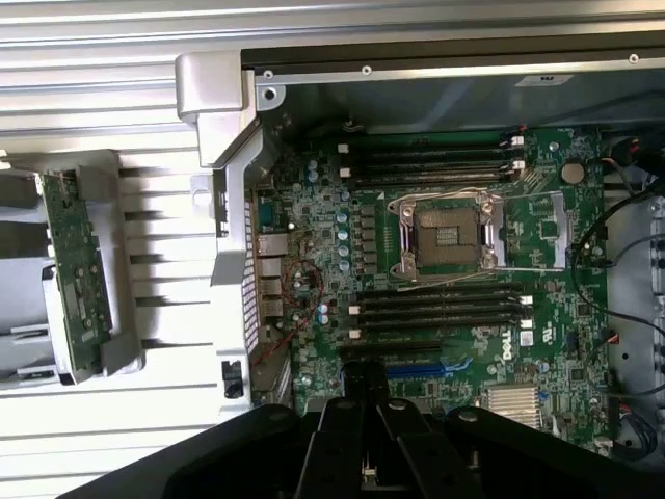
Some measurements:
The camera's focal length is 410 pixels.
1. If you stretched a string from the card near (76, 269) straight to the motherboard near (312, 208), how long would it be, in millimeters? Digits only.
193
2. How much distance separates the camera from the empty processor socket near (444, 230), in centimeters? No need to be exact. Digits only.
36
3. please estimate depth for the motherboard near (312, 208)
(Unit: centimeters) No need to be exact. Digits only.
36
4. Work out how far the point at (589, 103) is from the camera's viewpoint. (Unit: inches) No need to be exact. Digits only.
11
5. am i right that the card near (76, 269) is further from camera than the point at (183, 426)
no
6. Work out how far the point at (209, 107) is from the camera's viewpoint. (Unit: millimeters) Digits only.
208
